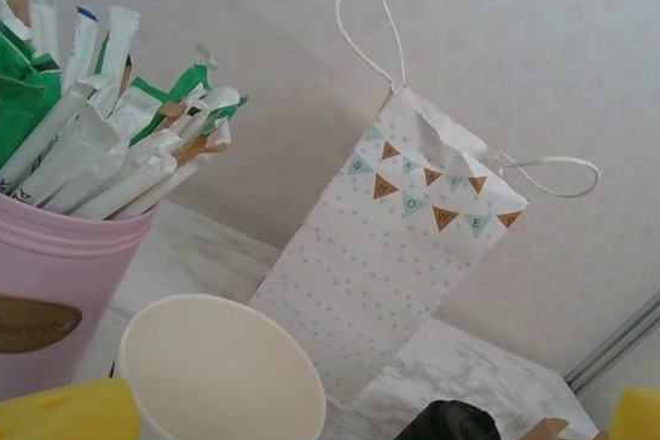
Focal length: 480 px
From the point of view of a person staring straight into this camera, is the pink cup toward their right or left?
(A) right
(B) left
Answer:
(A)
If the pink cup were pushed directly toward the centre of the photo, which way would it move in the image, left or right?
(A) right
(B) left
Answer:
(A)
